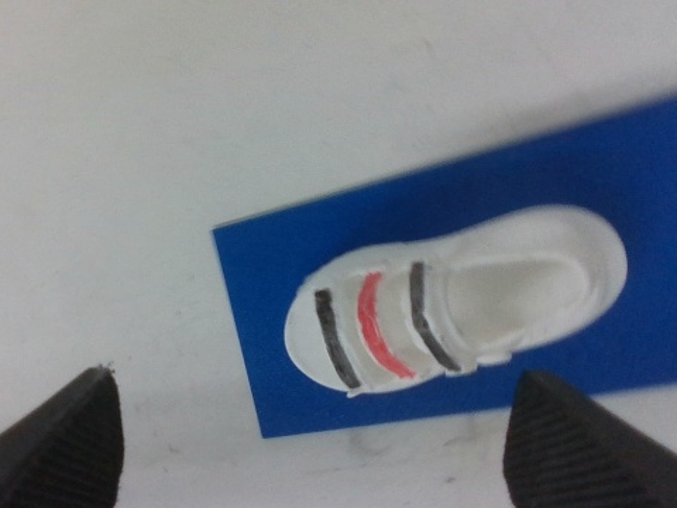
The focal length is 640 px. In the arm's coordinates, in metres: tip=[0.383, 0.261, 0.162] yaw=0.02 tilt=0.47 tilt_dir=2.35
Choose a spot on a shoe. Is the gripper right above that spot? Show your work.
Shoe: pixel (415, 311)
Going straight down, the gripper lands at: (399, 343)
Gap right in the image ≈ 0.006 m
Gap up in the image ≈ 0.012 m
Image right, in the arm's axes = (cos(yaw), sin(yaw)) = (cos(0.02), sin(0.02)) = (1.000, 0.020)
Image up, in the arm's axes = (-sin(yaw), cos(yaw)) = (-0.020, 1.000)
Move = gap right × image right + gap up × image up = 0.006 × (1.000, 0.020) + 0.012 × (-0.020, 1.000) = (0.006, 0.012) m
Goal = tip + move = (0.383, 0.261) + (0.006, 0.012) = (0.389, 0.273) m
Length of the move = √(0.006² + 0.012²) = 0.013 m
Lined up (within 0.02 m)? 0.013 < 0.02, so yes
